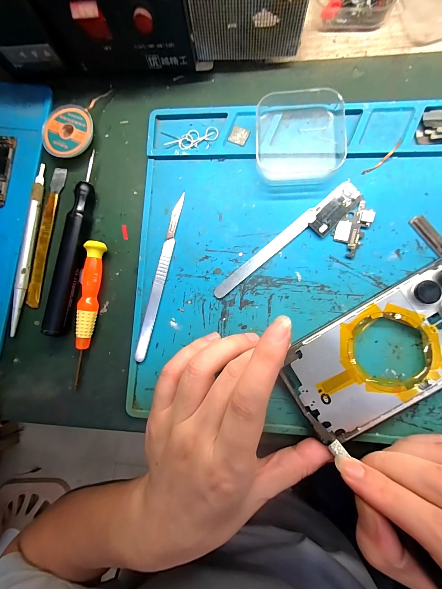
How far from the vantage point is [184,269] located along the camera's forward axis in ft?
0.64

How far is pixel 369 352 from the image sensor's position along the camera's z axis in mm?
176

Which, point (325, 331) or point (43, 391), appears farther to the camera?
point (43, 391)

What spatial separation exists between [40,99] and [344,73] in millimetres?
257

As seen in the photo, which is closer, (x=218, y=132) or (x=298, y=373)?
(x=298, y=373)

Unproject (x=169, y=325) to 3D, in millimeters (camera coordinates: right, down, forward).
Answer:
(-40, 24, 192)

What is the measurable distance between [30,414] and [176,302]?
0.498ft

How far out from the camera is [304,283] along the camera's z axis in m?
0.18

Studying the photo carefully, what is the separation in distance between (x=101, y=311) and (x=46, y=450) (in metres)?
1.27

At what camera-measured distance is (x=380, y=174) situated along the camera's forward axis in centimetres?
18.6

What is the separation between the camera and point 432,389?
6.36 inches

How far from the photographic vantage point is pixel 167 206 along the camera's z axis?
201 mm

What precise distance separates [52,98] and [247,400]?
295mm

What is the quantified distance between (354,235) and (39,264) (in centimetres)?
25.2

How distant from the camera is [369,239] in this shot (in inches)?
7.21

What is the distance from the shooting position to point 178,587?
0.22 m

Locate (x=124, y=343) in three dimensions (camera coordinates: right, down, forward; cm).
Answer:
(-7.6, 3.9, 19.5)

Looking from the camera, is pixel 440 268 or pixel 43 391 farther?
pixel 43 391

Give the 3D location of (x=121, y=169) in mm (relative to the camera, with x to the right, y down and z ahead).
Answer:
(-85, -106, 210)

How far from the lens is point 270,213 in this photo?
193 millimetres
